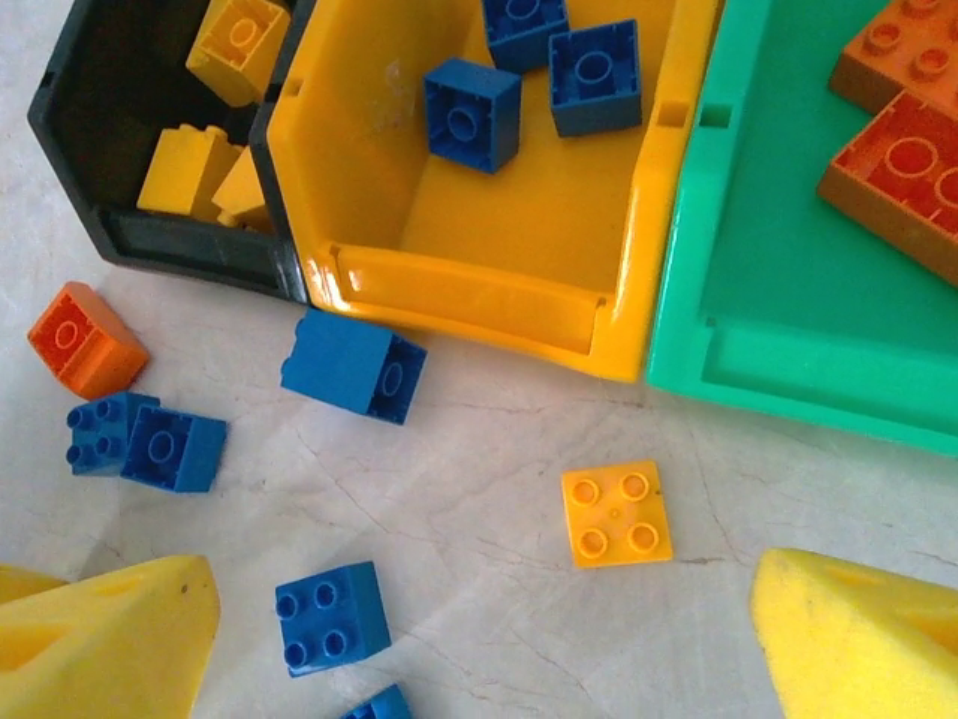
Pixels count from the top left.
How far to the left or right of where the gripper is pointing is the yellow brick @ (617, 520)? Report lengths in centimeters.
4.5 centimeters to the right.

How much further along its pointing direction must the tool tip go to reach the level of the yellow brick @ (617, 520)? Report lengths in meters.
0.081 meters.

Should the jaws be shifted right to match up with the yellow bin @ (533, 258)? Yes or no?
Yes.

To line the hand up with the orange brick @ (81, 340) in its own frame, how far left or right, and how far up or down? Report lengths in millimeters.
185 millimeters to the left / 39 millimeters down.

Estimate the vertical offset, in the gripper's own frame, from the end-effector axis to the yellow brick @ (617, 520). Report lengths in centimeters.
5.8 centimeters down.

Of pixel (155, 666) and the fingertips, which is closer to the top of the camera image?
The fingertips.

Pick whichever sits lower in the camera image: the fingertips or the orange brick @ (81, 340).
The fingertips.

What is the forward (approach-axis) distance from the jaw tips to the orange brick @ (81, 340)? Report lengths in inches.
7.1 inches.

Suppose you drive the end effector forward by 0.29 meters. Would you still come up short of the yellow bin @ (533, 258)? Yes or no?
No.

